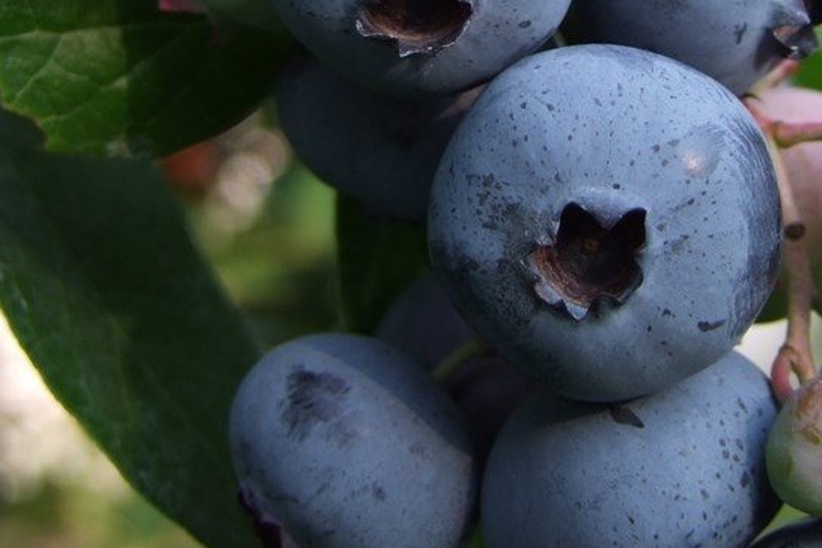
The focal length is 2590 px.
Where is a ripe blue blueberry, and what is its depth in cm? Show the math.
Pixel: (608, 220)
Edge pixels: (506, 74), (702, 368)
Span in the image = sqrt((702 - 506)^2 + (368 - 74)^2) = 353 px
Actual span: about 1.6 cm
Depth = focal length * actual span / span in the image = 2590 * 1.6 / 353 = 11.7 cm
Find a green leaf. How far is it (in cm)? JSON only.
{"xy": [104, 304], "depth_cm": 14.4}
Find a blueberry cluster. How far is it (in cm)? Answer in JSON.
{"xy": [508, 76], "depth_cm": 12.2}
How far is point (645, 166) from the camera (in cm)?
11.8
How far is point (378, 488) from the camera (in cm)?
12.9
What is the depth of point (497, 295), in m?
0.120
